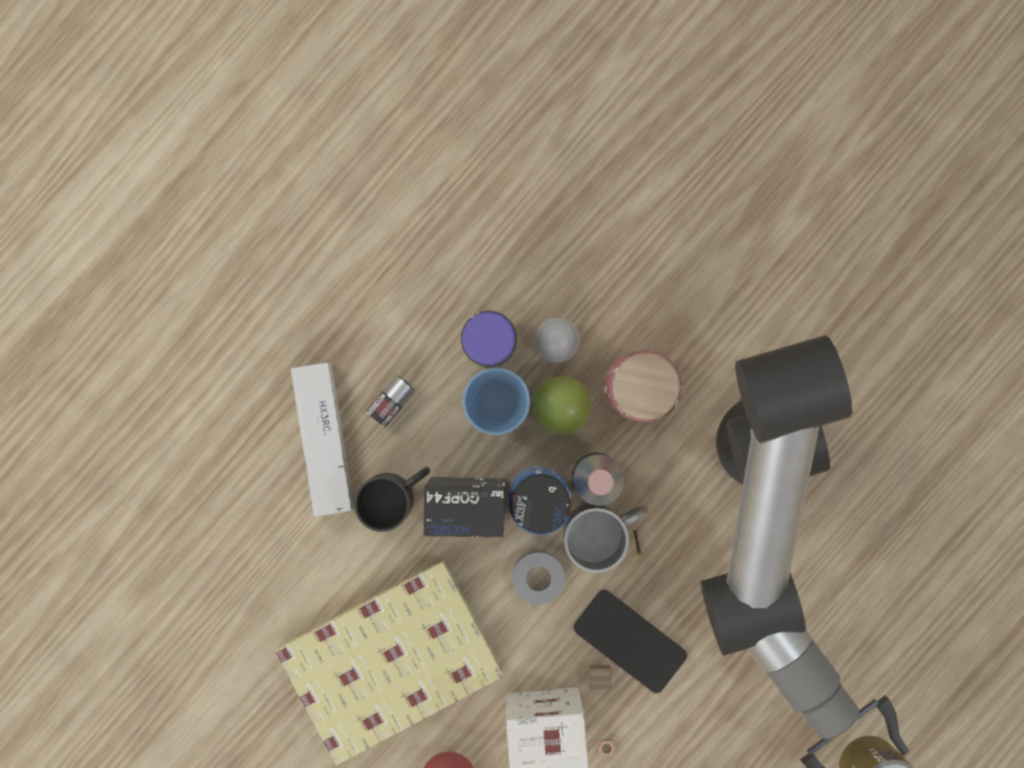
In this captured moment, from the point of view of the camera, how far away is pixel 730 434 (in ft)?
6.568

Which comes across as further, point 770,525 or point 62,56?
point 62,56

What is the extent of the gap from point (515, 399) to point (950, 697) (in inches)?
26.64

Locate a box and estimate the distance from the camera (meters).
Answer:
[322,439], 2.074 meters

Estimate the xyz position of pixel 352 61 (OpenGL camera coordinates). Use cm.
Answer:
(-20.4, 41.3, -211.2)

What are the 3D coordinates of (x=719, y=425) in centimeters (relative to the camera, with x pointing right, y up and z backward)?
(26.5, -5.3, -210.5)

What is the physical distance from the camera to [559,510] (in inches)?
77.32

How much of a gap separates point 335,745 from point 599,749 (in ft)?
1.101

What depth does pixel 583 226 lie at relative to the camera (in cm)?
211.2

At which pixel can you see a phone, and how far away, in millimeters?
(630, 641), 2105 millimeters

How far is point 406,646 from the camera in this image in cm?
208.0

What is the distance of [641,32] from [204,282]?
64.5 cm

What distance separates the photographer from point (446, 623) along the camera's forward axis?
2080 millimetres

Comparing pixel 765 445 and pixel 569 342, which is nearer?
pixel 765 445

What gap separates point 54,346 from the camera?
6.932 feet

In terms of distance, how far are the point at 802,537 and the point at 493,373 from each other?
0.453 m

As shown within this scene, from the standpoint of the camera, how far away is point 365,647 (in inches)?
81.88

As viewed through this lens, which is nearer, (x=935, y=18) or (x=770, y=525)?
(x=770, y=525)

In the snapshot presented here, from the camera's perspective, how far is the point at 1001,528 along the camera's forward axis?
2.113 metres
